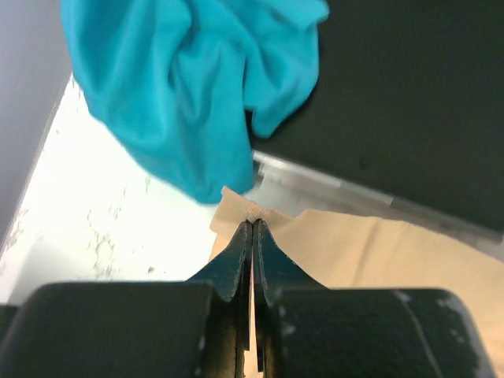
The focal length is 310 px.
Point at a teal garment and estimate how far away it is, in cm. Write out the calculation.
Location: (170, 72)
Endpoints: (87, 101), (304, 101)
Size in pixels = 304 - 87 = 217 px
Actual size ≈ 16.8 cm
Depth = focal length · actual size / size in pixels = 310 · 16.8 / 217 = 24.0 cm
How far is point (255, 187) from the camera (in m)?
0.30
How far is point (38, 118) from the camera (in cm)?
36.3
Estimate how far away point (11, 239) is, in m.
0.34
